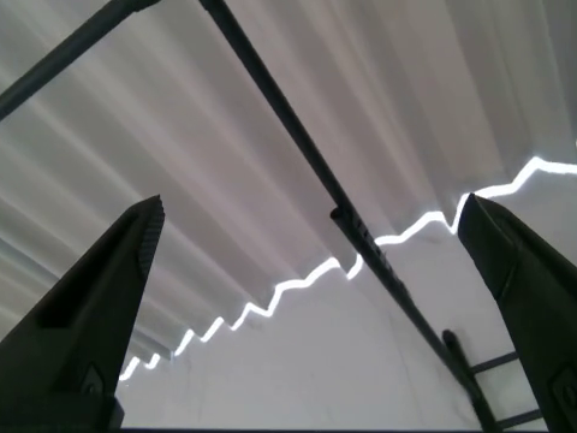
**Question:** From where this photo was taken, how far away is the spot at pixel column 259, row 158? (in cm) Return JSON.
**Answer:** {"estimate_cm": 126.0}

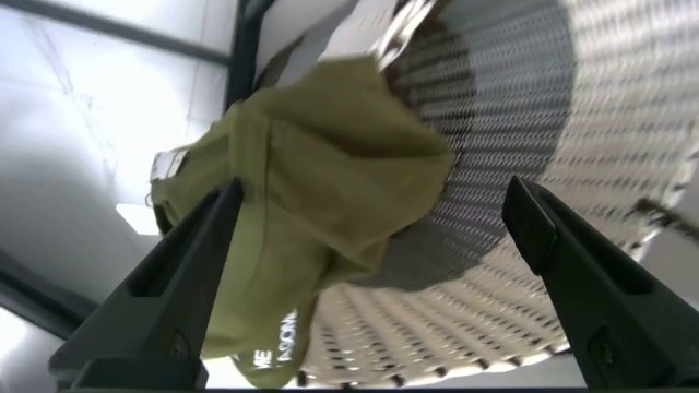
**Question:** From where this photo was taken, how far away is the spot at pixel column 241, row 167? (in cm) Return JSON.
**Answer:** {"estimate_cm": 14.5}

